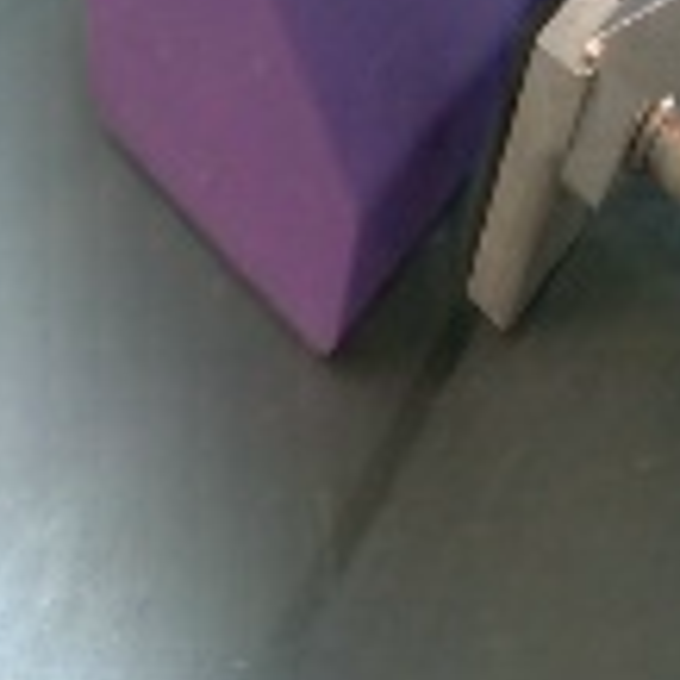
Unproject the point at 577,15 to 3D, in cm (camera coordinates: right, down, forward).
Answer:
(2.7, -2.8, 11.1)

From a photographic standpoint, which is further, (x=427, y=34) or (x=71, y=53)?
(x=71, y=53)

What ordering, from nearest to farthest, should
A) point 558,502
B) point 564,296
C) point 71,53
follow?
point 558,502
point 564,296
point 71,53

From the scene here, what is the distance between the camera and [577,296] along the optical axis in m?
0.133

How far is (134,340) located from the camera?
147 millimetres

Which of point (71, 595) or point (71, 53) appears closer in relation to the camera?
point (71, 595)

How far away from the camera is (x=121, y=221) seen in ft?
0.508

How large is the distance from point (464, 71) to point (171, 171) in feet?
0.146

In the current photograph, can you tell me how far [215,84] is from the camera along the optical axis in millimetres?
129

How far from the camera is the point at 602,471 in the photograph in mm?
113

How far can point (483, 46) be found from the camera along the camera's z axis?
5.46 inches

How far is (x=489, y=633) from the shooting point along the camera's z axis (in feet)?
0.355

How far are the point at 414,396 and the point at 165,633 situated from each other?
45mm

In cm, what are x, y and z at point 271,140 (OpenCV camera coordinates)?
(-0.9, -2.0, 12.7)

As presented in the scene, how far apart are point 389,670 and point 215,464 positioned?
40mm

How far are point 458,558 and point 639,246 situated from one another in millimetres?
41

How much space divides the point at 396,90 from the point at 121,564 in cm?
6.1

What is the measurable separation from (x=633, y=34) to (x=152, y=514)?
7.9cm

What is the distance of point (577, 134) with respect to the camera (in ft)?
0.376

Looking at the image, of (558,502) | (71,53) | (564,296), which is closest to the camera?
(558,502)

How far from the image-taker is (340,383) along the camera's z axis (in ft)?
0.488

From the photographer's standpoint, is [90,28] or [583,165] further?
[90,28]

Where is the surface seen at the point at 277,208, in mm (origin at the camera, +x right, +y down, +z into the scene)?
(-9, -13, 132)
